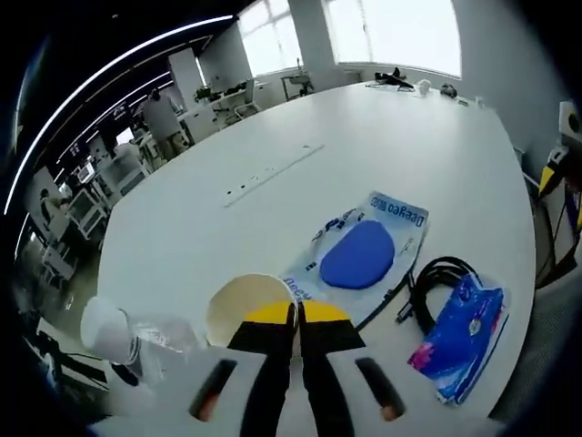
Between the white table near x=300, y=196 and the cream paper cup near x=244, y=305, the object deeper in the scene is the white table.
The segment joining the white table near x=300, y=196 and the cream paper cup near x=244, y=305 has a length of 244 mm.
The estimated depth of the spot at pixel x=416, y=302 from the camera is 159 mm.
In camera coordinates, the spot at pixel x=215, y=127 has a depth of 2717 mm.
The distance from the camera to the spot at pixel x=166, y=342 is 182 mm.
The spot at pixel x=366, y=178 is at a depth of 341 mm.
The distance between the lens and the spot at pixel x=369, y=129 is 497 mm.
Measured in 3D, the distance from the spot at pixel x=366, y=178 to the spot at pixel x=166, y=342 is 434 mm.
